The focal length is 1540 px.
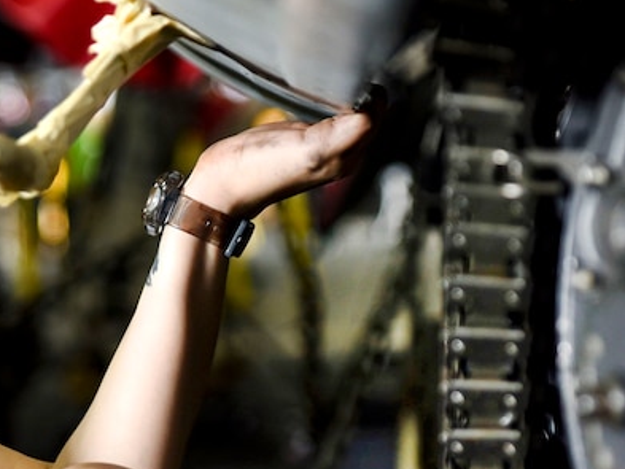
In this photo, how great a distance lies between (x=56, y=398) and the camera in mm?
4881

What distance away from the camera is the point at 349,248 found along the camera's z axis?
850cm

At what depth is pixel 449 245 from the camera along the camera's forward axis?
0.76 m

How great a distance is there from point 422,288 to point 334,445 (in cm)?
60

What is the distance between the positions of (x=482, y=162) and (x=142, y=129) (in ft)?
11.9

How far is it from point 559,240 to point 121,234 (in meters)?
3.81

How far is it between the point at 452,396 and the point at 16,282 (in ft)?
20.5

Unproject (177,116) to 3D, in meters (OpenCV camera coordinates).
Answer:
(-0.39, -0.34, 4.46)

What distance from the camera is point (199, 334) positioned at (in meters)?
0.97

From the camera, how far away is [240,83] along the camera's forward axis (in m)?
0.86

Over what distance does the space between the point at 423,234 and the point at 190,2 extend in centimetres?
75

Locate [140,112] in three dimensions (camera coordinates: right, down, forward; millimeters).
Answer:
(-477, -339, 4295)

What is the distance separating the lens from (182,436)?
999mm

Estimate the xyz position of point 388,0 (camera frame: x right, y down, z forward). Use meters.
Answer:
(0.03, -0.10, 0.65)

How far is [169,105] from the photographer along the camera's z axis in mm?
4414

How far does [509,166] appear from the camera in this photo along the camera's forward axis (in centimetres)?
75

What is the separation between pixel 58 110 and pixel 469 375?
0.26 m

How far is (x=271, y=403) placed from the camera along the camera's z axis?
4.67 metres
